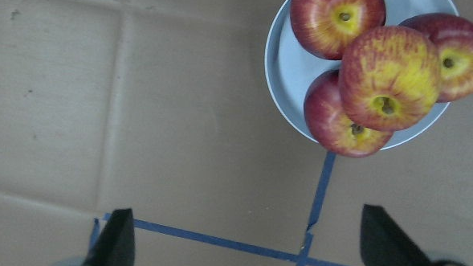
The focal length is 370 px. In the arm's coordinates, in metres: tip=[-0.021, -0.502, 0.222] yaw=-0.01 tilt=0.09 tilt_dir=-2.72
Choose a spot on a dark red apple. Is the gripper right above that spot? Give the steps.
Dark red apple: pixel (450, 32)
Going straight down, the gripper lands at: (249, 108)
Error right in the image ≈ 0.160 m
Error up in the image ≈ 0.077 m
Image right, in the arm's axes = (cos(yaw), sin(yaw)) = (cos(-0.01), sin(-0.01)) = (1.000, -0.010)
Image up, in the arm's axes = (-sin(yaw), cos(yaw)) = (0.010, 1.000)
Move = error right × image right + error up × image up = 0.160 × (1.000, -0.010) + 0.077 × (0.010, 1.000) = (0.161, 0.075) m
Goal = tip + move = (-0.021, -0.502) + (0.161, 0.075) = (0.140, -0.427) m
Length of the move = √(0.161² + 0.075²) = 0.178 m
Lined up (within 0.02 m)? 0.178 ≥ 0.02, so no
